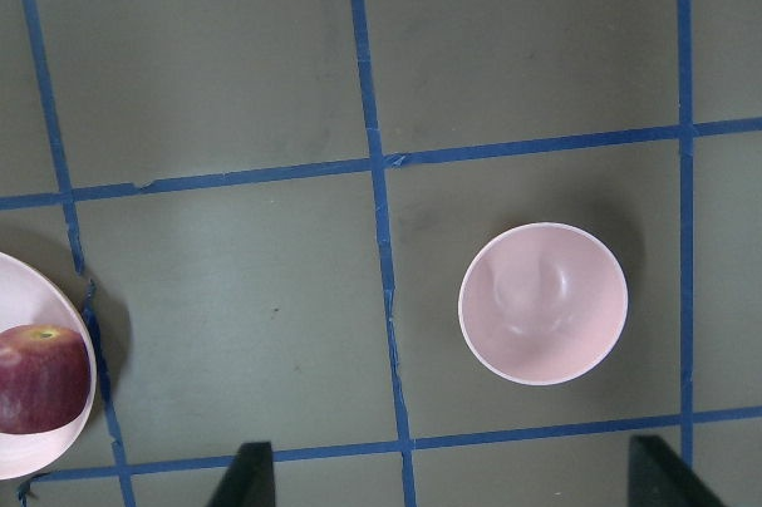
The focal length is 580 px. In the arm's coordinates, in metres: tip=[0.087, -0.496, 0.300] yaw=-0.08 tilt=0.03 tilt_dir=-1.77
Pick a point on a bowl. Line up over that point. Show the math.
Bowl: pixel (542, 303)
Going straight down, the gripper lands at: (423, 264)
Offset right in the image ~ 0.094 m
Offset up in the image ~ -0.033 m
Image right, in the arm's axes = (cos(yaw), sin(yaw)) = (cos(-0.08), sin(-0.08)) = (0.997, -0.080)
Image up, in the arm's axes = (-sin(yaw), cos(yaw)) = (0.080, 0.997)
Move = offset right * image right + offset up * image up = 0.094 * (0.997, -0.080) + (-0.033) * (0.080, 0.997) = (0.091, -0.040) m
Goal = tip + move = (0.087, -0.496) + (0.091, -0.040) = (0.178, -0.536) m
Length of the move = sqrt(0.091**2 + (-0.040)**2) = 0.099 m
Lined up to begin with (within 0.02 m)? 0.099 >= 0.02, so no
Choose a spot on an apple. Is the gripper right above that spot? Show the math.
Apple: pixel (45, 375)
Going straight down, the gripper lands at: (423, 264)
Offset right in the image ~ -0.270 m
Offset up in the image ~ -0.062 m
Image right, in the arm's axes = (cos(yaw), sin(yaw)) = (cos(-0.08), sin(-0.08)) = (0.997, -0.080)
Image up, in the arm's axes = (-sin(yaw), cos(yaw)) = (0.080, 0.997)
Move = offset right * image right + offset up * image up = -0.270 * (0.997, -0.080) + (-0.062) * (0.080, 0.997) = (-0.274, -0.040) m
Goal = tip + move = (0.087, -0.496) + (-0.274, -0.040) = (-0.187, -0.536) m
Length of the move = sqrt((-0.274)**2 + (-0.040)**2) = 0.277 m
Lined up (within 0.02 m)? 0.277 >= 0.02, so no
